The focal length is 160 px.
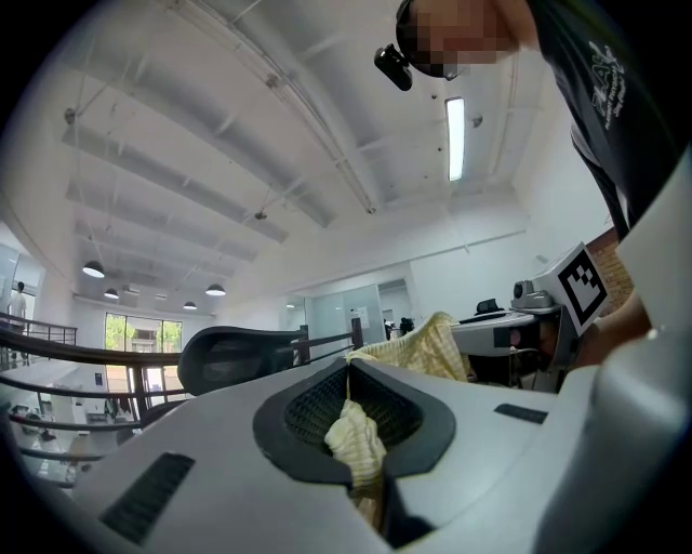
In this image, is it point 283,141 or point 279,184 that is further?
point 279,184

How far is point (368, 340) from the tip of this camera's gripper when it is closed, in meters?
5.24

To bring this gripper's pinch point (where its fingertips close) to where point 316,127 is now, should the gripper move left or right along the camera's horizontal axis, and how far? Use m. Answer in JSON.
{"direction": "left", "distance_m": 0.384}

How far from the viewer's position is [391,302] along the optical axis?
498.4 cm

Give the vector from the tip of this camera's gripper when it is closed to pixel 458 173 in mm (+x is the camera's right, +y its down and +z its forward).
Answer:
(1577, -1525, 1690)

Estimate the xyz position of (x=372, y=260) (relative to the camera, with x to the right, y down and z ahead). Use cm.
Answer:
(54.5, -37.1, 336.0)

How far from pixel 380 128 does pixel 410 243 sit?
2.07 meters

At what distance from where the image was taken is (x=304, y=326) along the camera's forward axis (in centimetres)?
393.0

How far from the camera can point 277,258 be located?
453.4cm

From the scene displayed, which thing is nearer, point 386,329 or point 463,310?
point 463,310

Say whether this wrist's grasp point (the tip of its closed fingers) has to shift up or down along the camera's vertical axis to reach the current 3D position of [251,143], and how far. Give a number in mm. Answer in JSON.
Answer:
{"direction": "up", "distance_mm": 2041}

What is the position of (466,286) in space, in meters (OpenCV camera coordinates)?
(2.217, 0.151, 2.619)

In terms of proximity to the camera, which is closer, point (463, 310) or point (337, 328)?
point (463, 310)

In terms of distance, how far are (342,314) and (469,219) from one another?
4428mm

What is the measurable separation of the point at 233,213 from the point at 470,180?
5033 mm

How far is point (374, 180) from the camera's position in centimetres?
265.5

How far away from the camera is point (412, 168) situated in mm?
2428

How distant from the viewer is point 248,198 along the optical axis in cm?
283.3

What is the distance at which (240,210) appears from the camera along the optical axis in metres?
3.08

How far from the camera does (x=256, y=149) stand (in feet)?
6.31

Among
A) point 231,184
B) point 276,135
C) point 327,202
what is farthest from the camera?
point 327,202

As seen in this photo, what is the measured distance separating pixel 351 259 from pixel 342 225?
862mm

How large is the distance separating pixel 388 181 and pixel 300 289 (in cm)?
320.2

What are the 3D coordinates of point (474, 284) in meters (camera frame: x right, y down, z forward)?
(2.349, 0.110, 2.560)

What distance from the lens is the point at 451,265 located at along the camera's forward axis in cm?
275.6

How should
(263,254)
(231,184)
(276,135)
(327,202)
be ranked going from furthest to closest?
(263,254), (327,202), (231,184), (276,135)

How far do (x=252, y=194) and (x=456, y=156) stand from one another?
136.24 inches
